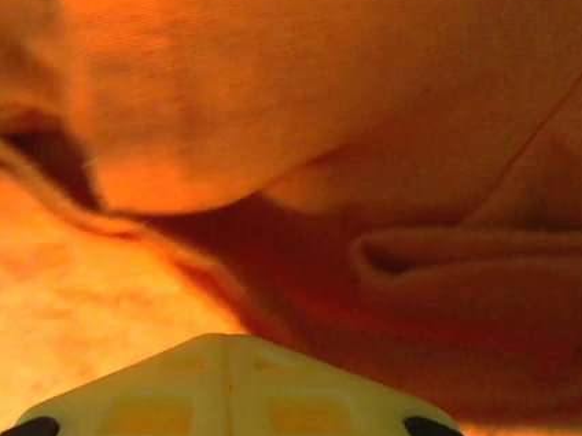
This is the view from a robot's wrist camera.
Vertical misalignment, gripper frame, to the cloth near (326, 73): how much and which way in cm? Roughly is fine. You need 4 centimetres up.
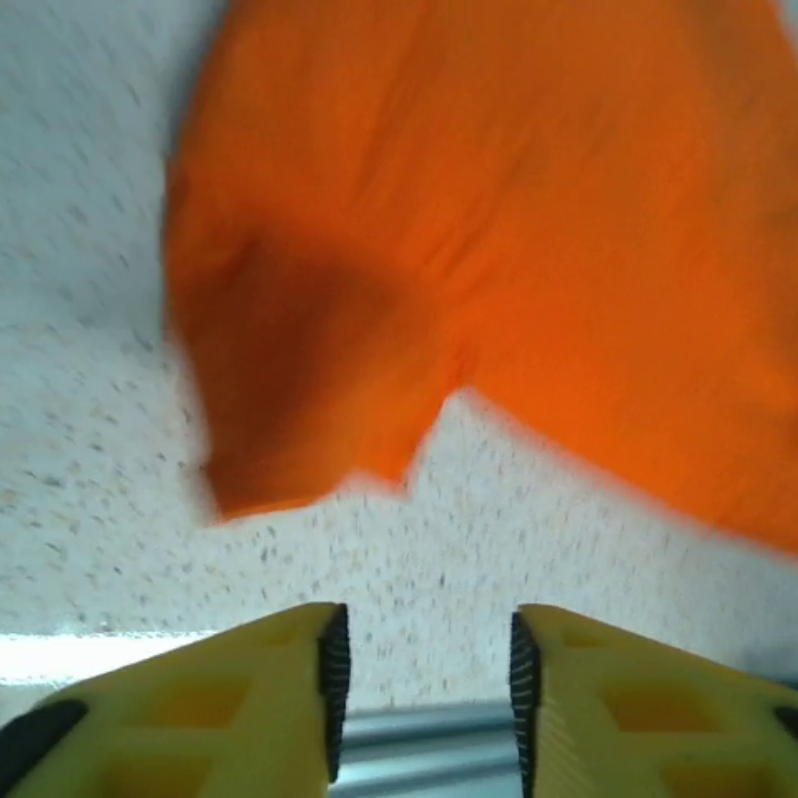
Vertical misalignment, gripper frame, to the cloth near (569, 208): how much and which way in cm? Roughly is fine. You need 1 centimetre up.
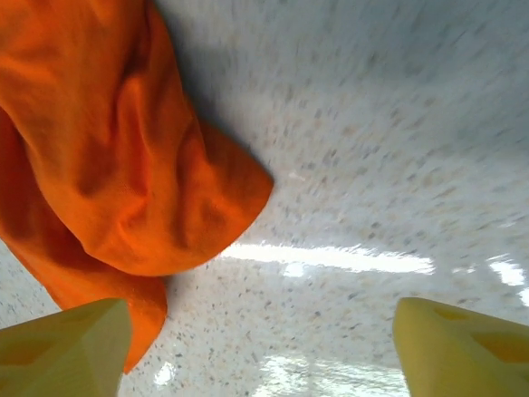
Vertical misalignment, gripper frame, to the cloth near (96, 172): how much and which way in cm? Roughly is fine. You need 1 centimetre up.
